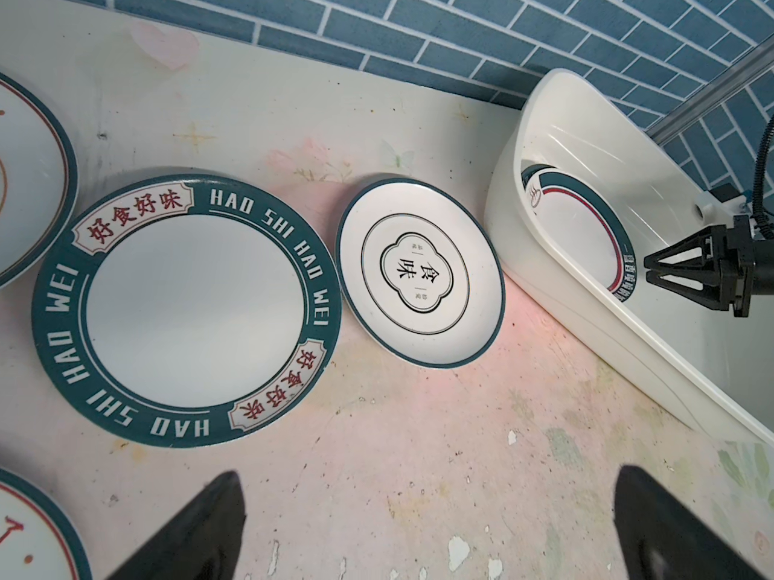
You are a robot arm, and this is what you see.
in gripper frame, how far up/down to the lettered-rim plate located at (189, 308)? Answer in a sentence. The gripper should go 7.4 cm down.
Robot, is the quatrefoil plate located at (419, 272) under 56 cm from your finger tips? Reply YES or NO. YES
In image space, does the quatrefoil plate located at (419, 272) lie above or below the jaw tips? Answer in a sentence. The quatrefoil plate located at (419, 272) appears above the jaw tips in the image.
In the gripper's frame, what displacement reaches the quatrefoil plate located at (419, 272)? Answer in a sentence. The gripper should go 1.0 cm left, 11.0 cm down and 26.9 cm forward.
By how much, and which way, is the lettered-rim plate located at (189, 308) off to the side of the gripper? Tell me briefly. Roughly 16.4 cm left.
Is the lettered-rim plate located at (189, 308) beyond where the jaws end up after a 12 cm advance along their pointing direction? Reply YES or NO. YES
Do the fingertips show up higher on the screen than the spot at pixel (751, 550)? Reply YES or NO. YES.
